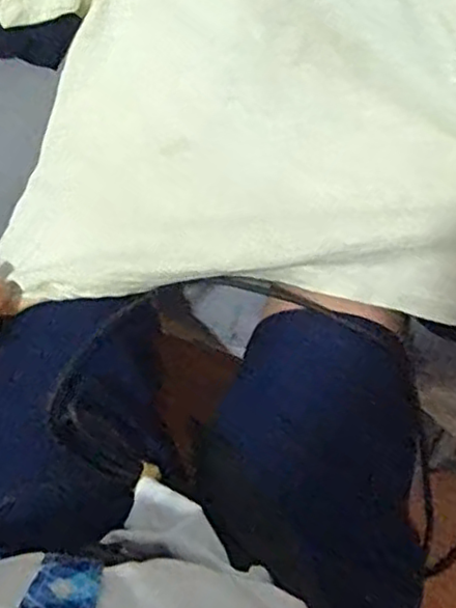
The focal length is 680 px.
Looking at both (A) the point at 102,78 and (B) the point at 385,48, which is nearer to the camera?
(B) the point at 385,48

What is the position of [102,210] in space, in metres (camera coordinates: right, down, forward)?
(-0.092, -0.070, 0.487)

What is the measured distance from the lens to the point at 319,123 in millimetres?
473

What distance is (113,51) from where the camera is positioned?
1.678ft

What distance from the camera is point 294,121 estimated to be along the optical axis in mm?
477

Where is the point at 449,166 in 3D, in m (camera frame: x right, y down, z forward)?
(0.154, -0.097, 0.461)

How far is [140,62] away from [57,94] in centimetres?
7.3

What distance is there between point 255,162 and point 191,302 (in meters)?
0.141

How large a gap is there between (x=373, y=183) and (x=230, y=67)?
13.8cm

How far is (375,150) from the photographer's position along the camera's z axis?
1.537ft

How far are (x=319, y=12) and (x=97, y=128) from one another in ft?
0.621

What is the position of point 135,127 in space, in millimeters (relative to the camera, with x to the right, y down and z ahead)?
(-72, -137, 504)

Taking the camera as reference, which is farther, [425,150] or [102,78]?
[102,78]

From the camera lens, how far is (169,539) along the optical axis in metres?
0.395

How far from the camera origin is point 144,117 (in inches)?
19.85

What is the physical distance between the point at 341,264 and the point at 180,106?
16.9cm

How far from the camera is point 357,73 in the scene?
466mm

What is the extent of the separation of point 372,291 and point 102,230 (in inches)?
7.64

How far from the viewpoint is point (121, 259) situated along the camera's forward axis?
46.6 centimetres

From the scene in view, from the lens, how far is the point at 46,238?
48.1cm
